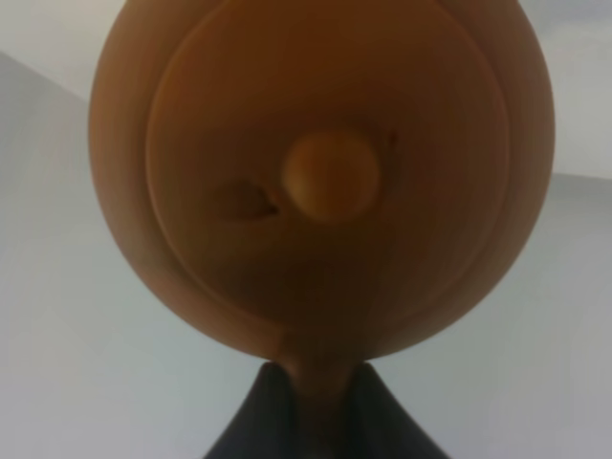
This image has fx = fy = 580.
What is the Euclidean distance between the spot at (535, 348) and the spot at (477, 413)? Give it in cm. 5.4 cm
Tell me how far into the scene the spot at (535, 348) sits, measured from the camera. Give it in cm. 36.5 cm
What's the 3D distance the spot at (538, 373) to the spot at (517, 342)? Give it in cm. 2.1 cm
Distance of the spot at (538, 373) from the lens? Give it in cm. 36.2 cm
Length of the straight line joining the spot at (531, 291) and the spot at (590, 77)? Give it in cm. 15.7 cm
